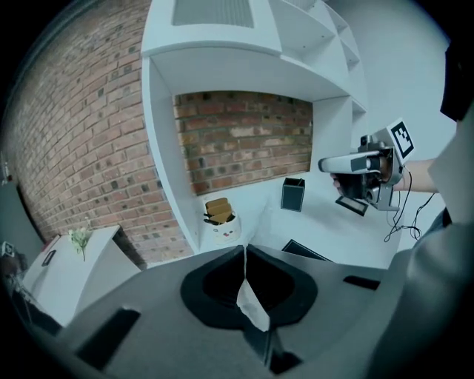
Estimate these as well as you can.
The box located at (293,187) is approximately 0.082 m in width.
